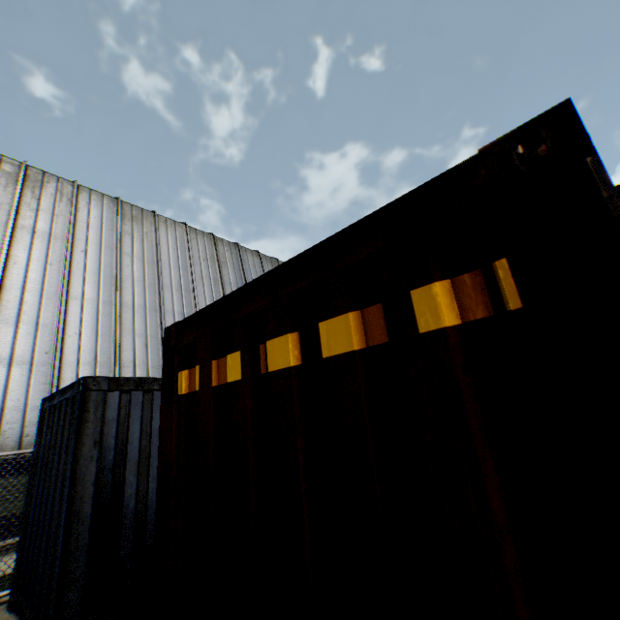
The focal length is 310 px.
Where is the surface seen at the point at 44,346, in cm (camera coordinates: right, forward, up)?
(-721, 841, -99)

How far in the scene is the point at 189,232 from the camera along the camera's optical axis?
48.3 ft

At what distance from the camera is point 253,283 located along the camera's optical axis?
1785 millimetres

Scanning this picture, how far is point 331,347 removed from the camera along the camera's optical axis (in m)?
1.32

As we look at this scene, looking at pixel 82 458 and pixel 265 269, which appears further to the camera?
pixel 265 269

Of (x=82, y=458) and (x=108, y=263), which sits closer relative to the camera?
(x=82, y=458)

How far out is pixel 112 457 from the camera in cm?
400

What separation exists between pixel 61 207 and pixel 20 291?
373 cm

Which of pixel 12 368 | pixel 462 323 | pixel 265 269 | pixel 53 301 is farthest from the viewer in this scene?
pixel 265 269

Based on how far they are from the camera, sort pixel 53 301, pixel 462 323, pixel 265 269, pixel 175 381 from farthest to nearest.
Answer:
1. pixel 265 269
2. pixel 53 301
3. pixel 175 381
4. pixel 462 323

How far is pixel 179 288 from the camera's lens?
1263 centimetres

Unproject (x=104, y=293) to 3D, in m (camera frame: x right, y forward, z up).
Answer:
(-6.85, 10.32, 0.56)

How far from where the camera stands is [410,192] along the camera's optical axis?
1191 mm

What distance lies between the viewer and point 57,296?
30.4ft

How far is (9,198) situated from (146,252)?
13.5 feet

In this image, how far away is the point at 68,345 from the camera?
8.82 m

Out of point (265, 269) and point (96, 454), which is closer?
point (96, 454)

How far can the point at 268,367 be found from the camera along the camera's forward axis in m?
1.57

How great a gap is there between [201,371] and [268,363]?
2.21ft

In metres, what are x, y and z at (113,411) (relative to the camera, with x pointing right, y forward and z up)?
(-2.63, 4.15, -1.36)

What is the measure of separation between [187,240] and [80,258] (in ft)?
15.3

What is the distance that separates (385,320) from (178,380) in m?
1.64

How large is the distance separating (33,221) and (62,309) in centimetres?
332
